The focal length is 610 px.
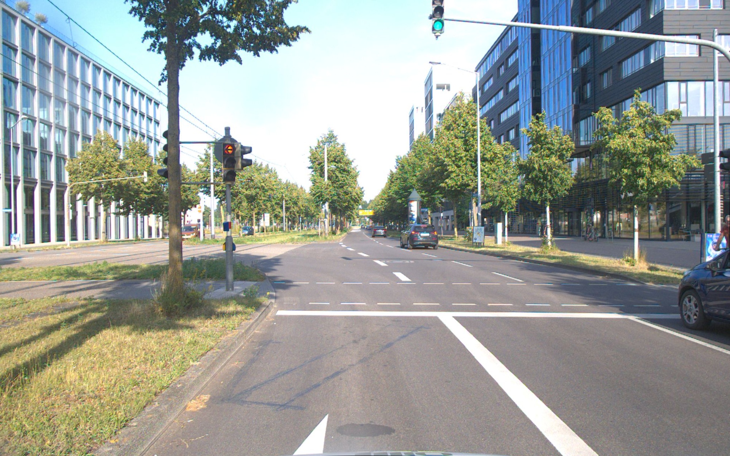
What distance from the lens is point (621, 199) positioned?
20219mm

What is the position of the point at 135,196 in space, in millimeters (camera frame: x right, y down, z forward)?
(-27870, -3183, 72829)

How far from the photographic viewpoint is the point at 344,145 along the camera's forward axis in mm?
66507

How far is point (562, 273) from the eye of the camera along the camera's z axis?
18.9m

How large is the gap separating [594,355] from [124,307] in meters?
7.63

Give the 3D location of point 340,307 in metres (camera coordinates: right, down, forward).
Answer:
(-0.55, 1.44, 11.17)

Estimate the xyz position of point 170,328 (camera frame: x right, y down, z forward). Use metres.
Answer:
(-2.71, 1.35, 8.32)

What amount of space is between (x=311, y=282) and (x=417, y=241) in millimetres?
20183

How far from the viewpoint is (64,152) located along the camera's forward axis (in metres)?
79.6

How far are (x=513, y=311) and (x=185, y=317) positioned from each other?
5.47m

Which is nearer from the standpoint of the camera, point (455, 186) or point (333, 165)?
point (455, 186)

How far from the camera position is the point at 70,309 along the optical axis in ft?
34.2

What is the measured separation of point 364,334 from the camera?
8.53 metres

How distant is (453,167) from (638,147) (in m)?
25.8

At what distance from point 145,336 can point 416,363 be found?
11.2 ft

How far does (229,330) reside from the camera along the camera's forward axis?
7.89 m

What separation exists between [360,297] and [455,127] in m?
33.5

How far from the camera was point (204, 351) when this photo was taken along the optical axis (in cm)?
654

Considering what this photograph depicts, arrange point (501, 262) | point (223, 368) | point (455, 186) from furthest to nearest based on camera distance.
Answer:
point (455, 186) → point (501, 262) → point (223, 368)

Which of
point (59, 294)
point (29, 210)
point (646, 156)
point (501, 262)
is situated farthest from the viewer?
point (29, 210)

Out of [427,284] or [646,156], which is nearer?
[427,284]

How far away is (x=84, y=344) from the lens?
288 inches

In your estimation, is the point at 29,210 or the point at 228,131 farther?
the point at 29,210
